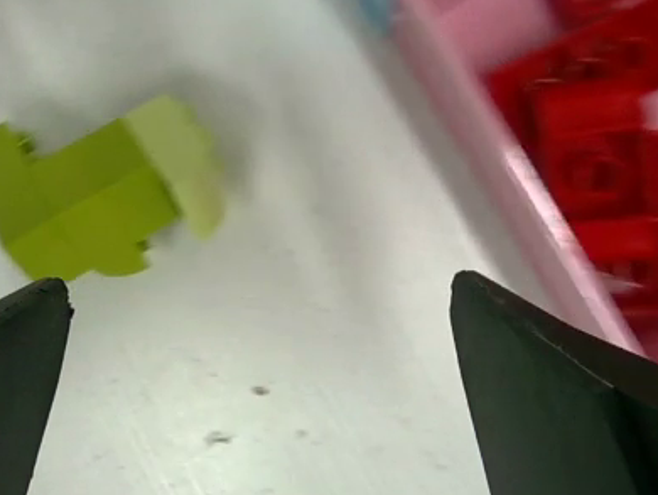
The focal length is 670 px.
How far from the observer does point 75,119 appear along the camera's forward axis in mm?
271

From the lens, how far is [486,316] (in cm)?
12.6

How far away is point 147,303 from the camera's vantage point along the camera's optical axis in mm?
278

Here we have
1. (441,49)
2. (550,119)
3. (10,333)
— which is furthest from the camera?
(550,119)

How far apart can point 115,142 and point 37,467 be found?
0.502ft

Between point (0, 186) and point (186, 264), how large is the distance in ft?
0.261

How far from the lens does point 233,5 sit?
26.3 cm

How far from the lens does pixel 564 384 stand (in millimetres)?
93

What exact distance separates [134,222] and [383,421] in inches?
5.05

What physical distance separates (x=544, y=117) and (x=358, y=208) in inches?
3.20

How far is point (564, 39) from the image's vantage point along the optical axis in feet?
0.766

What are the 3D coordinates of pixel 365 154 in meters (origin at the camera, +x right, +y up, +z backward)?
(0.014, 0.037, -0.267)

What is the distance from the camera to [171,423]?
11.12 inches

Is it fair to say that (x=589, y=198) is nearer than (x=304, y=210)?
Yes

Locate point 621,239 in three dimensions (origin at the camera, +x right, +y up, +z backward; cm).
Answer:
(9.4, 0.3, -22.2)

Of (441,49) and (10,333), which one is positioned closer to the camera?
(10,333)

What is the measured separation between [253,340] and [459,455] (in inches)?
3.73

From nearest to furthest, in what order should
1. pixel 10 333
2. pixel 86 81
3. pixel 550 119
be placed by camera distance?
1. pixel 10 333
2. pixel 550 119
3. pixel 86 81

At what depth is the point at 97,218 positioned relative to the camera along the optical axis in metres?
0.227

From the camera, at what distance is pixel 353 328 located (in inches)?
10.80

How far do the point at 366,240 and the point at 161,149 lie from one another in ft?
0.298

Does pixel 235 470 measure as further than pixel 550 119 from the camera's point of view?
Yes

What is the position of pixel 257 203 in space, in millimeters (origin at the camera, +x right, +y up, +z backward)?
(-29, 18, -271)
